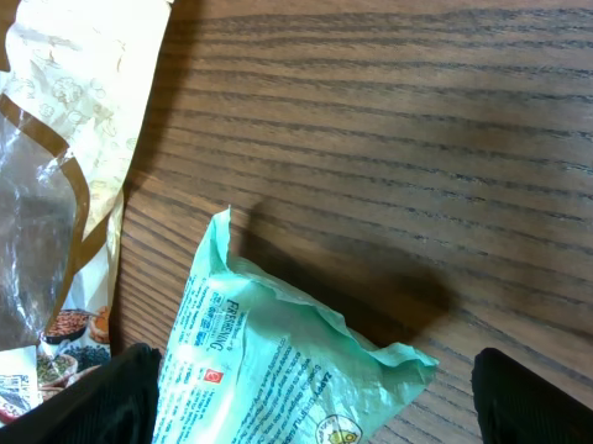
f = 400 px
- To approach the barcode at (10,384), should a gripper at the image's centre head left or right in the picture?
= left
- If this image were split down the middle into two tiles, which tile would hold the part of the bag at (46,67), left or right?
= left
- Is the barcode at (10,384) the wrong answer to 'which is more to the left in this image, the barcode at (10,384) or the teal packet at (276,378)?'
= no
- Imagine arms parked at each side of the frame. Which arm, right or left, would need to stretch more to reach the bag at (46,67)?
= right
